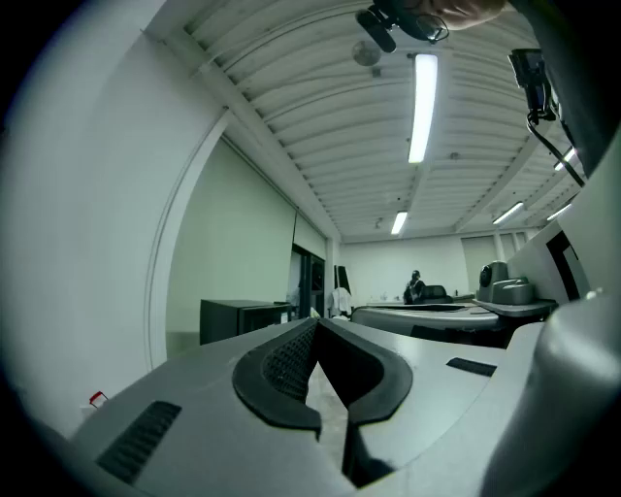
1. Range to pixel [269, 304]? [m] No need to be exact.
0.85 metres
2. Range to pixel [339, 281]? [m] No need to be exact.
3.98 metres
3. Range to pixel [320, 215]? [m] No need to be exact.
3.31 metres
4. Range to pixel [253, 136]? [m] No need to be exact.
1.38 metres
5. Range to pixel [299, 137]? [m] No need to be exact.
1.69 metres
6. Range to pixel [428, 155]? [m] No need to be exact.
1.57 metres
